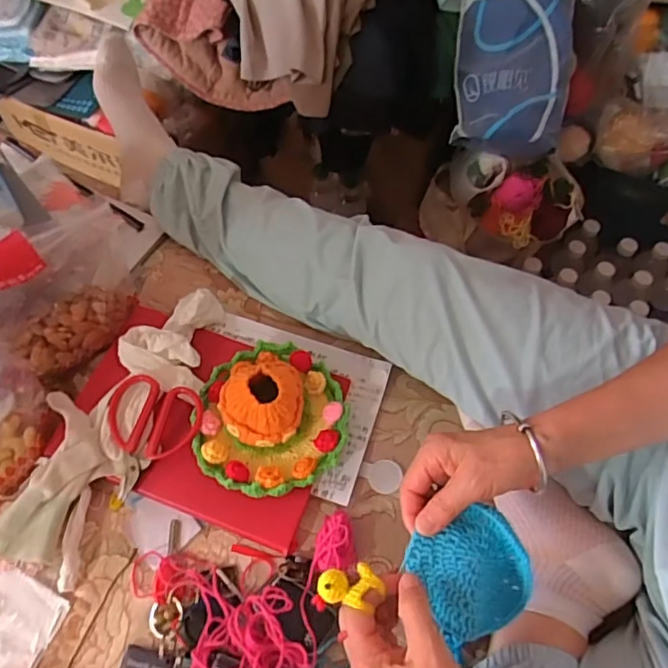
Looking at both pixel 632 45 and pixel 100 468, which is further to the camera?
pixel 632 45

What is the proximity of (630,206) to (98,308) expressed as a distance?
97.1cm

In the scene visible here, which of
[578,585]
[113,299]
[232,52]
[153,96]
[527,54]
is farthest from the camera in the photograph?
[153,96]

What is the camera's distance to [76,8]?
3.395 feet

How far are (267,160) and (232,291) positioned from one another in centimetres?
63.8

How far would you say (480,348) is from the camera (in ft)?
1.654

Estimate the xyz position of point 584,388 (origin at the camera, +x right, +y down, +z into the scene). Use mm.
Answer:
(218, 47, 482)

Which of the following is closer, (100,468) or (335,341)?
(100,468)

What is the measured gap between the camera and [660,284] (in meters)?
1.033

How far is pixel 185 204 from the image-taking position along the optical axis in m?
0.645

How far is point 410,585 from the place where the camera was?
0.378m

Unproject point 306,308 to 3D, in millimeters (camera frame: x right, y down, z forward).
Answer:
(-29, -27, 595)

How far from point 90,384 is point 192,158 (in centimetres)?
29.2

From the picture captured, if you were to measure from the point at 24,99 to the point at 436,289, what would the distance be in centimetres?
112.5

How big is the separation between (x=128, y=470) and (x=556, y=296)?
432 mm

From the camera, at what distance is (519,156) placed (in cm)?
86.3

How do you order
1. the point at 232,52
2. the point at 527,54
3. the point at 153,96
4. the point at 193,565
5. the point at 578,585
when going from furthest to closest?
the point at 153,96 → the point at 232,52 → the point at 527,54 → the point at 193,565 → the point at 578,585

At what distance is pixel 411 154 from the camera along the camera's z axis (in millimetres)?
1019

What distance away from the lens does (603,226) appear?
42.47 inches

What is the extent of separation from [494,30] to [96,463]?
0.849 m

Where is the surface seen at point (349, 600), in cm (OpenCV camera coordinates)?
(1.0, 18.1, 38.5)

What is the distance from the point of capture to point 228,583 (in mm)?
501

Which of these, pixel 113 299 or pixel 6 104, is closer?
pixel 113 299
